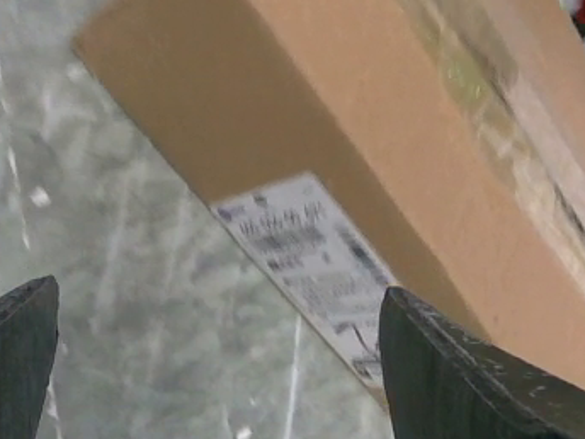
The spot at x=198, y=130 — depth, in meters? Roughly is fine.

0.27

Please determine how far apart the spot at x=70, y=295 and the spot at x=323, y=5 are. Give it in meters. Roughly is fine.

0.15

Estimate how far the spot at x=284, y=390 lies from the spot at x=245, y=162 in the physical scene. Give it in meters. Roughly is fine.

0.12

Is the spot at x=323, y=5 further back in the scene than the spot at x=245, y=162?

No.

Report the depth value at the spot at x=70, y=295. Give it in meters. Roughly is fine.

0.27

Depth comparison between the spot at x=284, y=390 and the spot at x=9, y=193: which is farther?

spot at x=284, y=390

